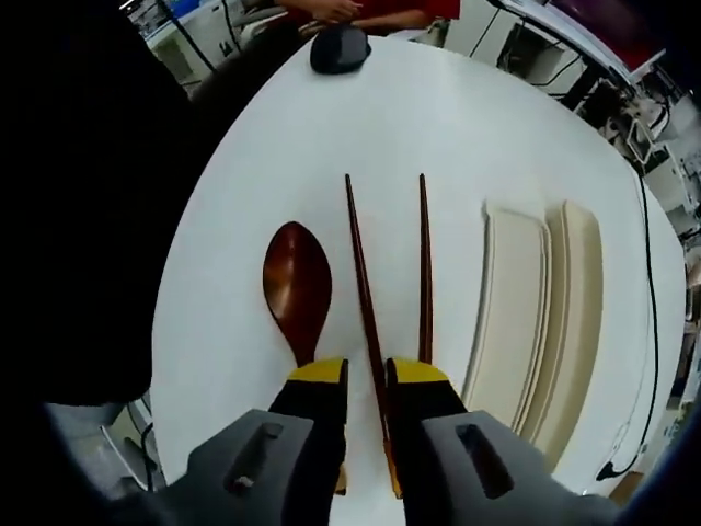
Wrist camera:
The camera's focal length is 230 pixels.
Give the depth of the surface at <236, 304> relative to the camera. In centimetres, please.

13.1 centimetres.

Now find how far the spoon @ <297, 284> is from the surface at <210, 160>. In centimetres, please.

About 14.4 centimetres apart.

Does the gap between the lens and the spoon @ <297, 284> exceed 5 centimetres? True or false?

True

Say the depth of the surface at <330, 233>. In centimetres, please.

It's roughly 14.0 centimetres from the lens.

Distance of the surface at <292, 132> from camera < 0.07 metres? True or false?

False

